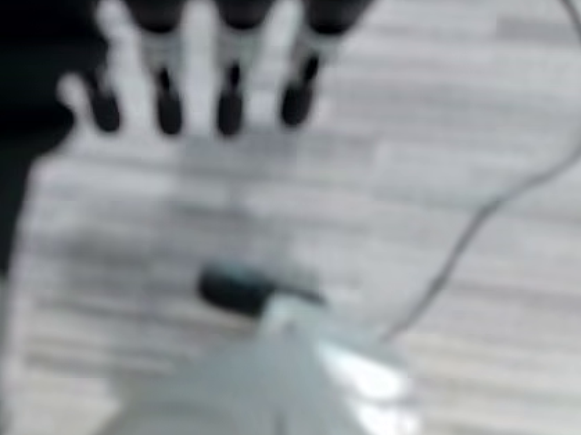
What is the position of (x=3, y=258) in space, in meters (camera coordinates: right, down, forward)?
(-0.121, 0.018, 0.168)

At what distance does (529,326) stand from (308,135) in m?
0.40

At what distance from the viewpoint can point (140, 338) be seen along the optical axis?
0.63m

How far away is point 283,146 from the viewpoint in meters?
0.65

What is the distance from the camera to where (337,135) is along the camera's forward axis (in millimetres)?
662

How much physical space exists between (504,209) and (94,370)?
63.4 centimetres

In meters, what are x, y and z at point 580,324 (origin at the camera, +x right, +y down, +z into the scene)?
(0.390, 0.146, 0.693)

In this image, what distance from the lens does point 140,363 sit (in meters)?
0.63

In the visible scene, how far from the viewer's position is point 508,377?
2.236 feet

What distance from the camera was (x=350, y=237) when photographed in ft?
2.18

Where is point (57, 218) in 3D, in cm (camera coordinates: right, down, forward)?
(-35.1, 0.2, 61.5)

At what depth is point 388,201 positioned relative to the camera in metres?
0.67

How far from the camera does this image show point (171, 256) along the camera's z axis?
0.64 meters

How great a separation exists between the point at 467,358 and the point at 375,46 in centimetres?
46.2

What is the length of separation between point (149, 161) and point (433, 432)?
0.56 m

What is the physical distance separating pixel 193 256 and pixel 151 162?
155 millimetres

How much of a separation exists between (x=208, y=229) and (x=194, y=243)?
29 mm

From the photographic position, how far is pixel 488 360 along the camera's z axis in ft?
2.23
